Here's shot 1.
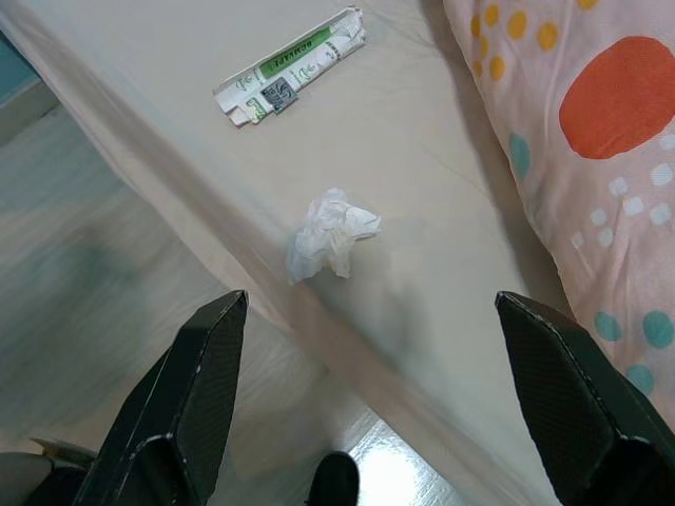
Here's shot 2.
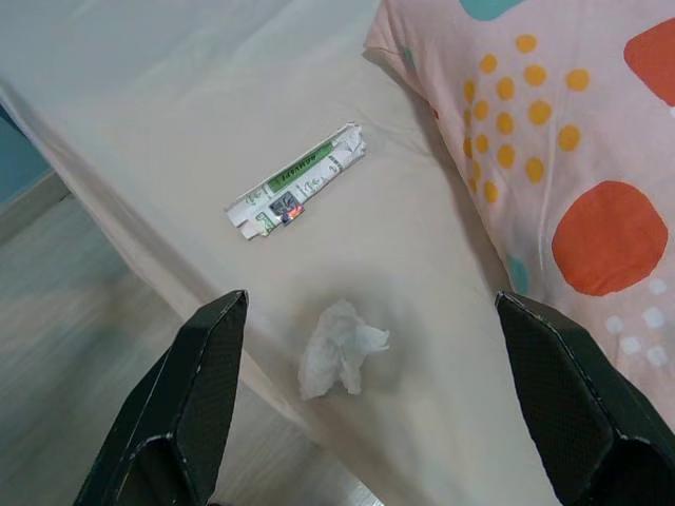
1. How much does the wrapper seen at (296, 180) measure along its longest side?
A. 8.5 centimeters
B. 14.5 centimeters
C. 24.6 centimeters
B
